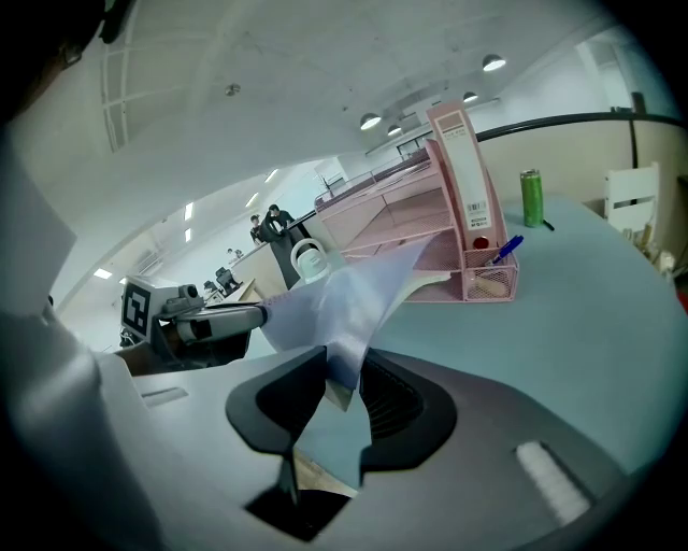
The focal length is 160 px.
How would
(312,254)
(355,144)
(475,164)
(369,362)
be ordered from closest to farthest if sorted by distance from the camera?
(369,362) → (475,164) → (312,254) → (355,144)

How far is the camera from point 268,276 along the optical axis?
5.199 ft

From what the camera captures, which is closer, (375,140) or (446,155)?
(446,155)

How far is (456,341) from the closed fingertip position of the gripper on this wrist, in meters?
0.226

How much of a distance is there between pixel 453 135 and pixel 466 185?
0.264 feet

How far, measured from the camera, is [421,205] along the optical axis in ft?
1.255

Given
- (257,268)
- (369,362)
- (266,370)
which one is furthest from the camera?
(257,268)

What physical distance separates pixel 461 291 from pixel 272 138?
12.355 ft

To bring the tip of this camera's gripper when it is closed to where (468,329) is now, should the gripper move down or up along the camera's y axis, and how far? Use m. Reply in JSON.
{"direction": "down", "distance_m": 0.047}

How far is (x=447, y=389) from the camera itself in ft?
0.167

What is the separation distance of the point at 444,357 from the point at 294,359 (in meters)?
0.240

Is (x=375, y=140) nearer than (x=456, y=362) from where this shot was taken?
No

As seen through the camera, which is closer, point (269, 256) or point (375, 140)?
point (269, 256)

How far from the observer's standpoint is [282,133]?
2.585 meters

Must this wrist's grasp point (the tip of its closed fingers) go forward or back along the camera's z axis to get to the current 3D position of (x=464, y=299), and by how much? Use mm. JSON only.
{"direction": "forward", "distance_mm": 158}

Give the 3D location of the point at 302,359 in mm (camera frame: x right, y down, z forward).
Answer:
(-23, 49, 79)

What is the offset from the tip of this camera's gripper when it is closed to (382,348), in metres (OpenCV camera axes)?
(0.077, 0.096, 0.181)

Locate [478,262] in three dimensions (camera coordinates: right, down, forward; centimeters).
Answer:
(25.2, -1.5, 25.5)

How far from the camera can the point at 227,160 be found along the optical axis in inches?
78.27

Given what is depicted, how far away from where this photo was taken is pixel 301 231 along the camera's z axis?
3.348 ft

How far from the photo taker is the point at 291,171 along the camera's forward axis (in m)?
4.808

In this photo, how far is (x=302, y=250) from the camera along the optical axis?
40.2 centimetres

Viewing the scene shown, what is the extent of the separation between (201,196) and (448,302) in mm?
3058

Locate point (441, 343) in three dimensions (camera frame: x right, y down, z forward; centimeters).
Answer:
(15.9, 12.2, 23.2)

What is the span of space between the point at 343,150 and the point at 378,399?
554.9cm

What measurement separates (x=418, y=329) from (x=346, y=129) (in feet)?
18.486

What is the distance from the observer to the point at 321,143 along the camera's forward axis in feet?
11.481
